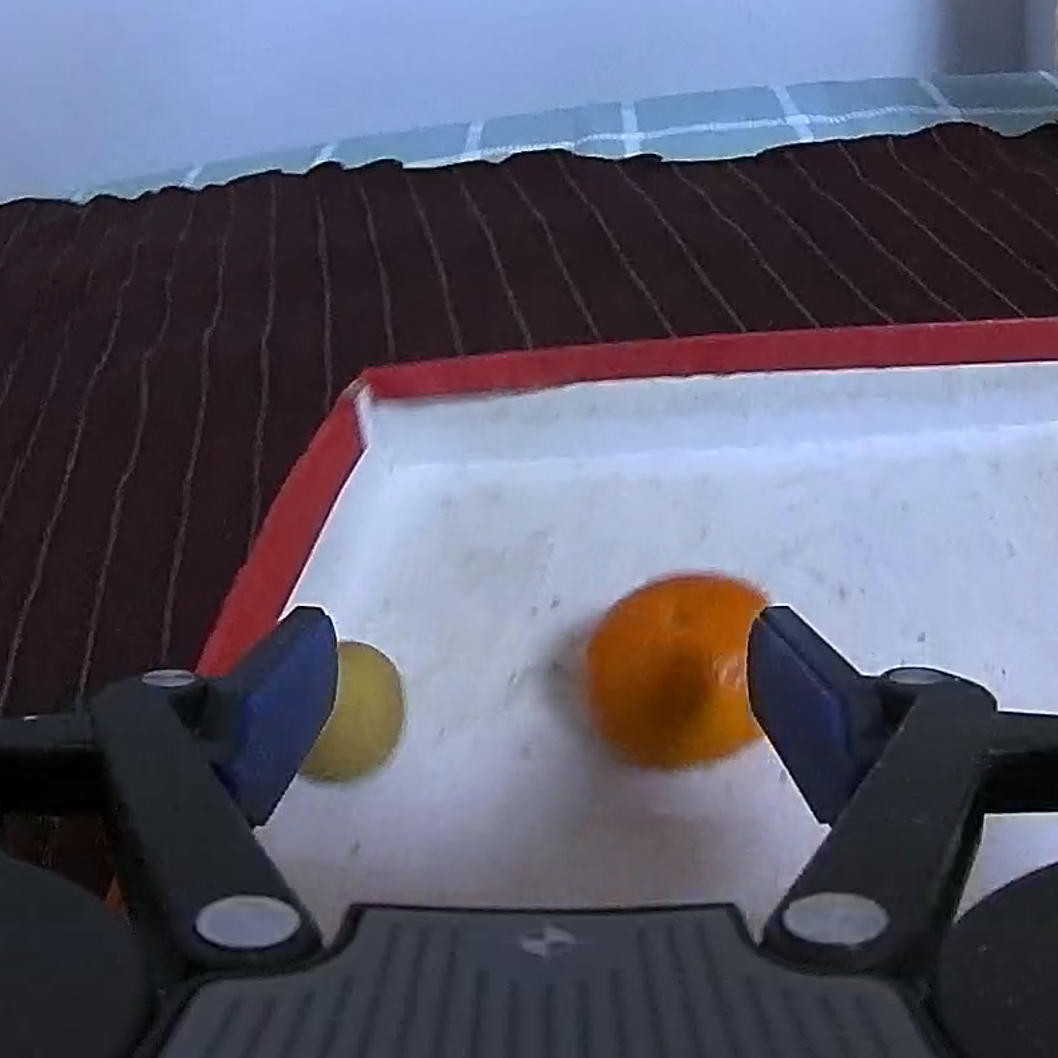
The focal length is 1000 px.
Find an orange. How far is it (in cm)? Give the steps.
Position in the image: (669, 646)
Edges: (670, 766), (678, 575)
Span in the image = √((678 − 670)² + (766 − 575)²) = 191 px
Actual span ≈ 4.0 cm
Depth = focal length × actual span ÷ span in the image = 1000 × 4.0 ÷ 191 = 20.9 cm
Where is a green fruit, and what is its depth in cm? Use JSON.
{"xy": [364, 725], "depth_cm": 20.6}
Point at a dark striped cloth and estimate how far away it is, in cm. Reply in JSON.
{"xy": [7, 466], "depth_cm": 34.0}
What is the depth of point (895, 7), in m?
0.740
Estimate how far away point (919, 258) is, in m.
0.375
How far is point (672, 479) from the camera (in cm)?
28.0
